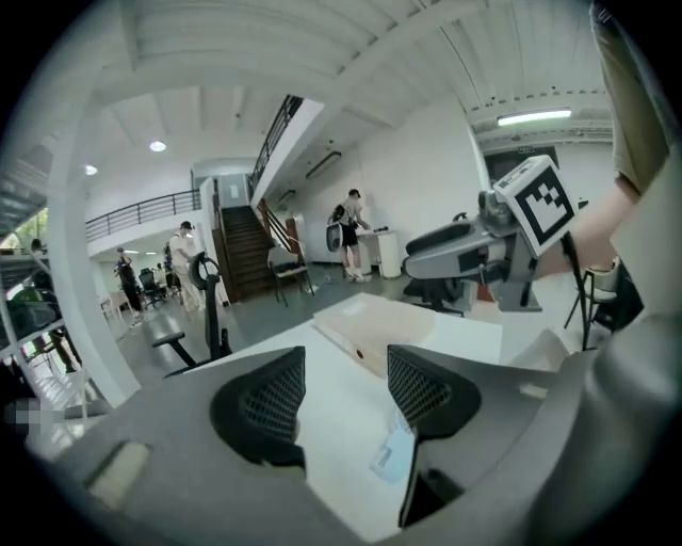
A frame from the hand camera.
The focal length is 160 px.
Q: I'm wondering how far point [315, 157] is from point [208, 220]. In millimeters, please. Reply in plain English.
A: In the real scene, point [208, 220] and point [315, 157] are separated by 2511 millimeters, point to point.
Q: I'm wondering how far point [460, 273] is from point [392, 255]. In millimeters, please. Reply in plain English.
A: In the real scene, point [392, 255] and point [460, 273] are separated by 2466 millimeters, point to point.
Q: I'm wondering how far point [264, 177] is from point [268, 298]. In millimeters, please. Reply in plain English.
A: In the real scene, point [268, 298] and point [264, 177] are separated by 3148 millimeters, point to point.
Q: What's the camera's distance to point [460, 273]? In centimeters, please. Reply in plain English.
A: The range from the camera to point [460, 273] is 13.8 centimeters.
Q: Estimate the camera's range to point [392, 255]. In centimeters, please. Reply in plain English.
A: The depth of point [392, 255] is 250.5 centimeters.
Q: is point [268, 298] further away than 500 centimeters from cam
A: No
